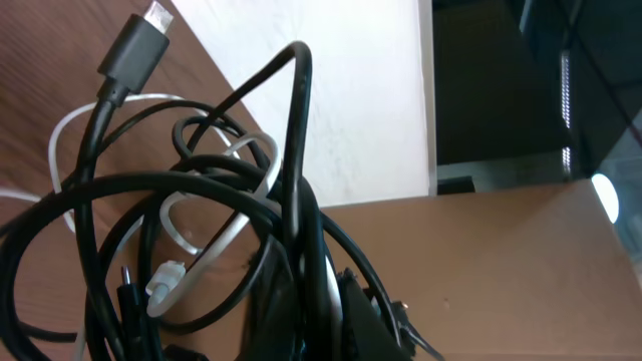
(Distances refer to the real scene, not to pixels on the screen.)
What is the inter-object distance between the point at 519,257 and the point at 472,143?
0.336 metres

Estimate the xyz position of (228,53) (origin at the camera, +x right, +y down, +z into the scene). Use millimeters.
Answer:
(-166, -222, 566)

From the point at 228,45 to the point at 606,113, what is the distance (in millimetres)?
2198

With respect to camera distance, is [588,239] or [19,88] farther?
[588,239]

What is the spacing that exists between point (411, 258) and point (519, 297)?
0.258 meters

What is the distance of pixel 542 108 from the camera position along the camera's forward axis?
3.222 feet

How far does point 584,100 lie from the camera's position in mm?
1932

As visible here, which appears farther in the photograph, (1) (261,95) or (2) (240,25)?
(1) (261,95)

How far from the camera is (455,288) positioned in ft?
2.630

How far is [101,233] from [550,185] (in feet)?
3.301

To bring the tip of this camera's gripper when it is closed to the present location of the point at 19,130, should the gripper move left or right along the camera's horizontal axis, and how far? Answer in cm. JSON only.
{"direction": "left", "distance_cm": 26.1}

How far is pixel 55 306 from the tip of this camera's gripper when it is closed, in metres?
0.318

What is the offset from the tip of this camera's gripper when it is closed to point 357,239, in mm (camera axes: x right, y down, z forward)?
(100, 136, 853)

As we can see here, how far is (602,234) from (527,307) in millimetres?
261

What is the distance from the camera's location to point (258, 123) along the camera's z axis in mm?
713

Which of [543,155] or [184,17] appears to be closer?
[184,17]

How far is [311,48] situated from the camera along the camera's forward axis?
551 mm

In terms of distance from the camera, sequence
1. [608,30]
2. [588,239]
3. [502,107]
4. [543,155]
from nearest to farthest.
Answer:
[588,239] < [543,155] < [502,107] < [608,30]

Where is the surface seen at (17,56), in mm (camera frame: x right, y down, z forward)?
(-268, -109, 283)

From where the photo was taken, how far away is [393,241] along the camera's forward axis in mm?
917

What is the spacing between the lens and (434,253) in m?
0.865

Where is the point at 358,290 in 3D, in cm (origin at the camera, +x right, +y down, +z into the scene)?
(0.9, 2.8, 8.3)

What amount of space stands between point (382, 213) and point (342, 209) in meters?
0.125

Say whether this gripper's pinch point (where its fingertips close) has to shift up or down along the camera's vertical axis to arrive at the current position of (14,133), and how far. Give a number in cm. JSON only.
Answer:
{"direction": "up", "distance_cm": 7.4}

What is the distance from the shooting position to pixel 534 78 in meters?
1.071

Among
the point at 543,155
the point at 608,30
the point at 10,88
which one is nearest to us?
the point at 10,88

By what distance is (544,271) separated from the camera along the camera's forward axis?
2.504 feet
